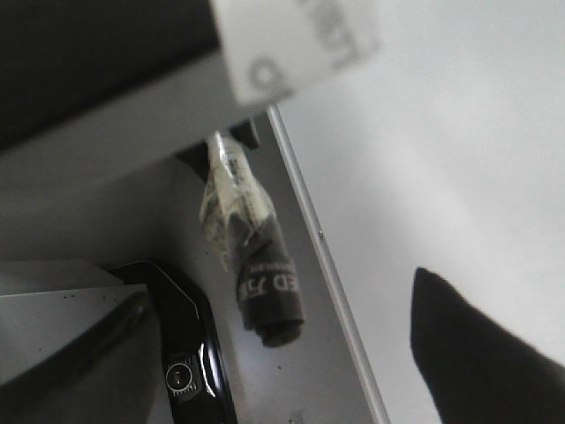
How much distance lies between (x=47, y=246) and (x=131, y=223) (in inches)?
8.50

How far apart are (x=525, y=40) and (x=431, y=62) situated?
0.062m

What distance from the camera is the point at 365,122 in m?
0.356

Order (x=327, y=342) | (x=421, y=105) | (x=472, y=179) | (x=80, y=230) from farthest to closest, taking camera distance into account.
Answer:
(x=80, y=230) → (x=327, y=342) → (x=421, y=105) → (x=472, y=179)

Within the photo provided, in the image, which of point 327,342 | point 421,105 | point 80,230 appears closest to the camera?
point 421,105

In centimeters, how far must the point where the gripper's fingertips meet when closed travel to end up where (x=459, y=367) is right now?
4.3

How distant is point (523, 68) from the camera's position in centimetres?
25.6

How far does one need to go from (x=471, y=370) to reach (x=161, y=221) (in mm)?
1120

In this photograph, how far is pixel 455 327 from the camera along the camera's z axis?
0.090 metres

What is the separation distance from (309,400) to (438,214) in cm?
80.4

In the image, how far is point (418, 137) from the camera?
1.035ft

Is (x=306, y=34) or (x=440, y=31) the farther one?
(x=440, y=31)

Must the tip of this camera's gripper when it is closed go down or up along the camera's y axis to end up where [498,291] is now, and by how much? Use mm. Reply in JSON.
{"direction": "down", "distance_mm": 24}

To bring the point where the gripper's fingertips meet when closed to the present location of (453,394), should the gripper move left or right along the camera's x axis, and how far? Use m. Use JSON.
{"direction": "right", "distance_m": 0.034}

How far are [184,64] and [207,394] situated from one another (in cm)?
94.9

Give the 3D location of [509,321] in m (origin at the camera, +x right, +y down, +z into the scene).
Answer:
(0.142, 0.074, 0.270)

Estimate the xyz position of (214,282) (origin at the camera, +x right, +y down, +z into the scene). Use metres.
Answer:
(-0.164, 0.201, 1.090)

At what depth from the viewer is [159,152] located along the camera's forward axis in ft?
0.261

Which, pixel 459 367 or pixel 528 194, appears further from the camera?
pixel 528 194

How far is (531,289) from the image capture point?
0.259 meters

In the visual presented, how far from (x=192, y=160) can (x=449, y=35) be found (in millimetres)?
208

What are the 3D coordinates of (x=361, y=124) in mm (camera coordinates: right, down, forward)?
(68, -63, 359)

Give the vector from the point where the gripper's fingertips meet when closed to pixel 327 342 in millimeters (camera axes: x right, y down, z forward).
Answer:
(110, 296, 902)

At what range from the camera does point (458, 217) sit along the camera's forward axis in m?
0.294

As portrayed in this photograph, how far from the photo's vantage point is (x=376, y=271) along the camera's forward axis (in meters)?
0.356

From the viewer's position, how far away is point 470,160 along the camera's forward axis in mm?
285

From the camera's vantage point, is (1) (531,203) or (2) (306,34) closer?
(2) (306,34)
